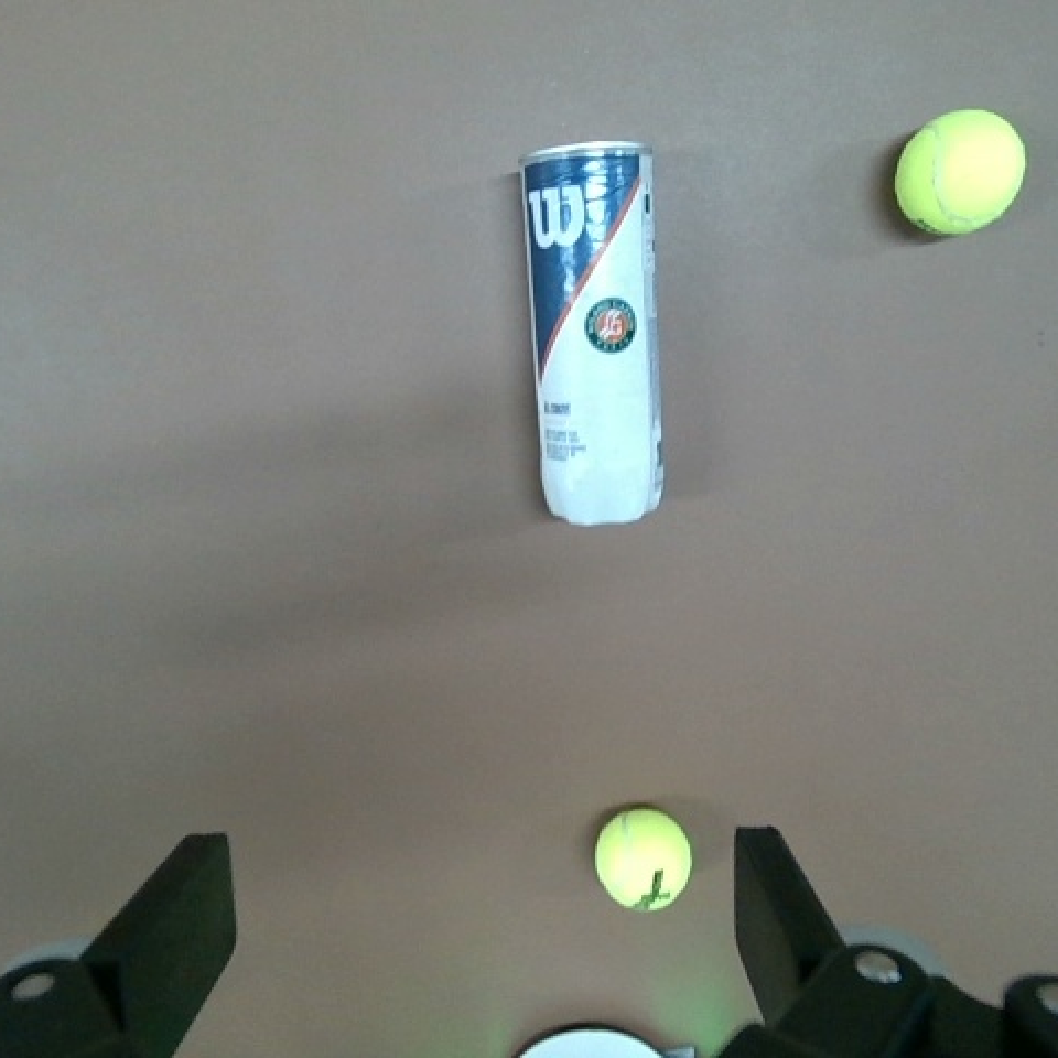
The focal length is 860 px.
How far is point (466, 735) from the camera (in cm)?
62.4
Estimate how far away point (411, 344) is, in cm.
54.4
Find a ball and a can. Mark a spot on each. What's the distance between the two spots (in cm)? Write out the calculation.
Ball: pixel (959, 175), depth ≈ 46.9 cm
Can: pixel (587, 192), depth ≈ 45.4 cm
Difference across the image ≈ 20.8 cm
Depth difference = 46.9 - 45.4 = 1.5 cm
Distance = √(difference across the image² + depth difference²) = √(20.8² + 1.5²) = 20.9 cm
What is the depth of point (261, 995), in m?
0.687
